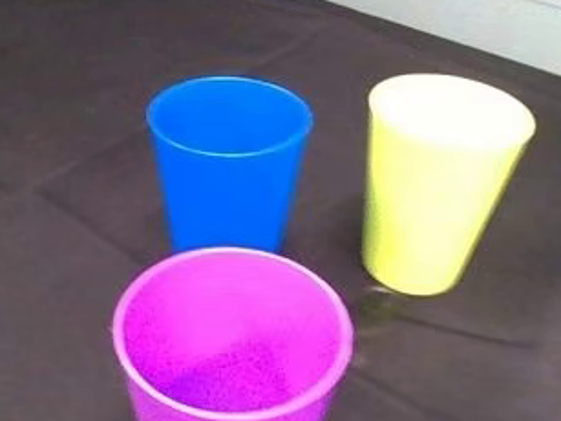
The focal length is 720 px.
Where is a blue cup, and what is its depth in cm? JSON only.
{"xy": [229, 161], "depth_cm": 26.3}
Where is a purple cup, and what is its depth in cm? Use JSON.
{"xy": [232, 394], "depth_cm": 24.4}
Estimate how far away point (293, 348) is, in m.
0.221
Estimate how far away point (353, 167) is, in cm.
40.6
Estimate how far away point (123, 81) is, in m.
0.484
